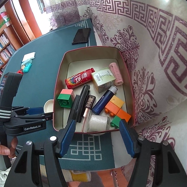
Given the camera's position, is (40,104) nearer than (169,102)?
No

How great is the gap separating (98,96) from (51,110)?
5.59 inches

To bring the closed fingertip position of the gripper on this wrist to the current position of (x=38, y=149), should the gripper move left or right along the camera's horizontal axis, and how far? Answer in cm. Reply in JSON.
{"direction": "left", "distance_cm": 6.0}

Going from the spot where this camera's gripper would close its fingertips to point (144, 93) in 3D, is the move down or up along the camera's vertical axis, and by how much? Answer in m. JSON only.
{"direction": "up", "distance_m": 0.044}

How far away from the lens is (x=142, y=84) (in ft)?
0.401

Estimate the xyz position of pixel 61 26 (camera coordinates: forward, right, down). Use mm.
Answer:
(485, -244, -495)

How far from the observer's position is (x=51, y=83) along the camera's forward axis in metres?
0.288

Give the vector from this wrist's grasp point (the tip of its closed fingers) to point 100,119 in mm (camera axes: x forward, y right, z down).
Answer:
(56, 9, 13)

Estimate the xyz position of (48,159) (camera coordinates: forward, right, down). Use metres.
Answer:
(0.046, -0.035, 0.049)

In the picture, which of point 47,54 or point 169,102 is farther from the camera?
point 47,54

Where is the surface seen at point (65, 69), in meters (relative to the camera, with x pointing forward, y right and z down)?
(0.271, -0.092, -0.079)

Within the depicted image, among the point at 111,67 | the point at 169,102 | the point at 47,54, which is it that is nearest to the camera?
the point at 169,102

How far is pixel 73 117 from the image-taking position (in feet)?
0.680

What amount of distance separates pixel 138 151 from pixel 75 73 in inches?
10.86

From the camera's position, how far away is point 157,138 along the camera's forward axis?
0.267 ft

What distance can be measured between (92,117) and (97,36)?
39.2cm

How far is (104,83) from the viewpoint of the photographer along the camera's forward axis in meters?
0.210

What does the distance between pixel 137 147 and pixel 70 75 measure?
0.897 ft

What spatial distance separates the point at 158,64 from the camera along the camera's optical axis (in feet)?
0.214

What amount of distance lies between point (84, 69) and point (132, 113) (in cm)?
20.1

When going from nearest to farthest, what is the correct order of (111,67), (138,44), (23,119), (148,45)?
(148,45) → (23,119) → (138,44) → (111,67)

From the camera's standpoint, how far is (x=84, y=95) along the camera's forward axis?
0.220 m

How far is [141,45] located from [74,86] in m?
0.196

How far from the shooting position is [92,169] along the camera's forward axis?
0.458 ft

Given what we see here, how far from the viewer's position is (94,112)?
8.10 inches

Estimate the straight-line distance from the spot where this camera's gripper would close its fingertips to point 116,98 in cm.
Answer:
9.6
